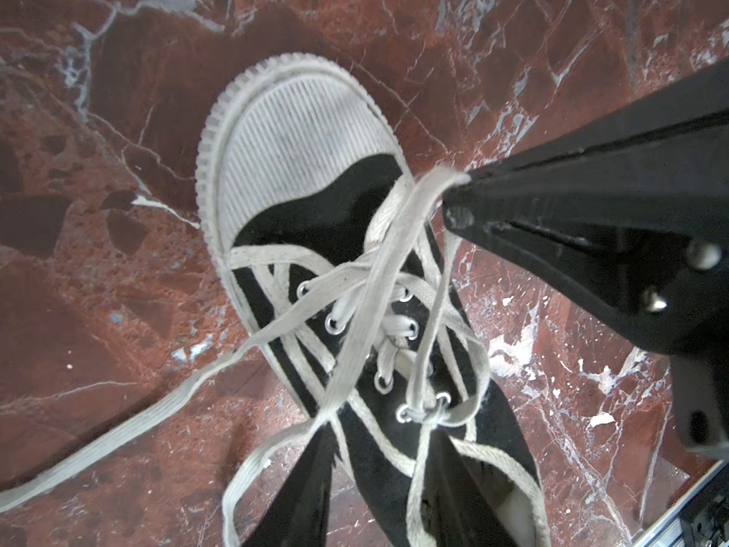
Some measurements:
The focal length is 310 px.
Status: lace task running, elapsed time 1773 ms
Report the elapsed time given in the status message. 1773 ms
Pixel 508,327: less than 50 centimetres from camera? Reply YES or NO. YES
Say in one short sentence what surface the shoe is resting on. The shoe is on a reddish, marble-patterned surface.
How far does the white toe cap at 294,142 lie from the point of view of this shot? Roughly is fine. About 12 centimetres
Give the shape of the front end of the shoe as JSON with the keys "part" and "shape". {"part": "front end of the shoe", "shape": "rounded"}
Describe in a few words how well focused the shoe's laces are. Reasonably sharp and clear
